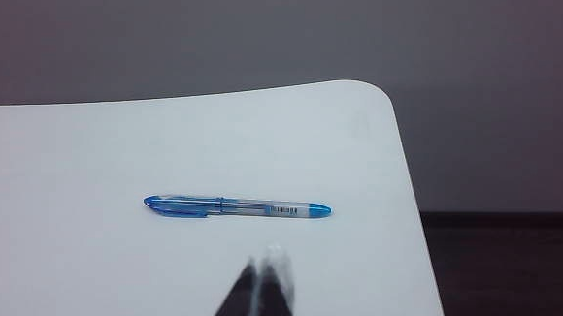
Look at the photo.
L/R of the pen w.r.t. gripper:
Left.
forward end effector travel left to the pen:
8 in.
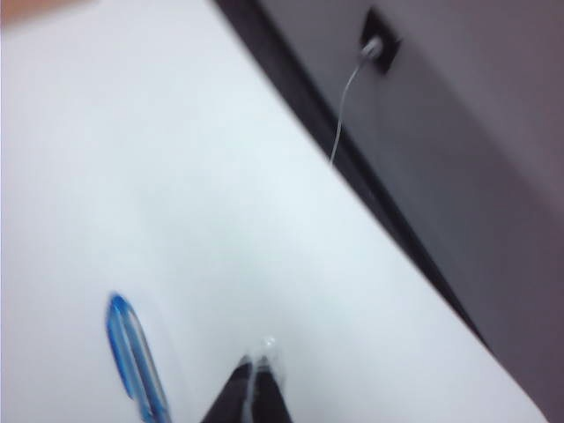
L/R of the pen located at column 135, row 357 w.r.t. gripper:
Left.
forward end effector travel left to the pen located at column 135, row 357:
3 in.
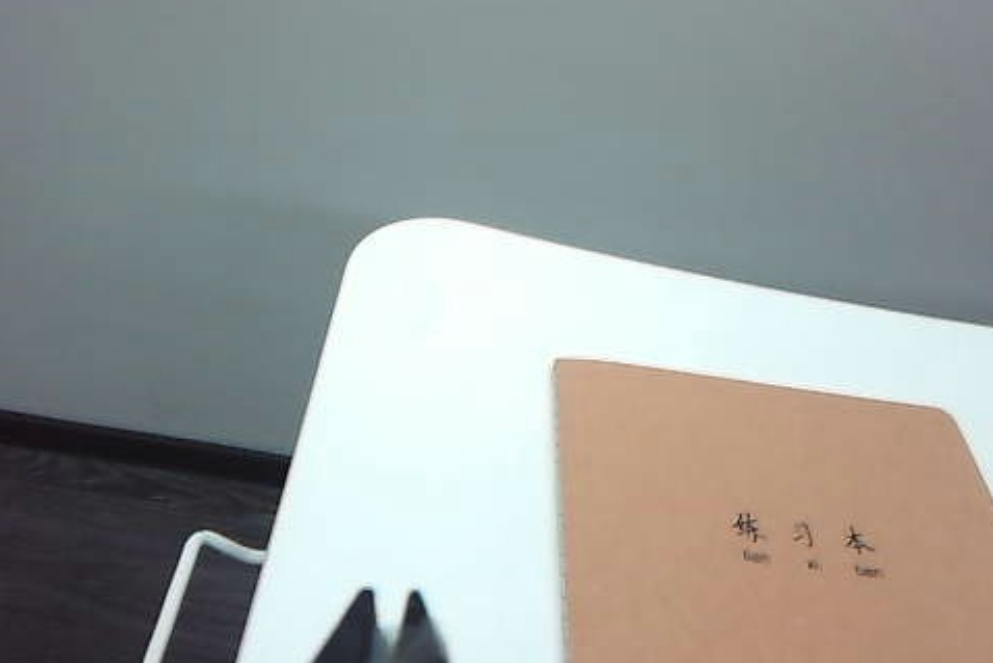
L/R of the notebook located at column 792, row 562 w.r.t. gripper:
Right.
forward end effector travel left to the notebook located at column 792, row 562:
7 in.
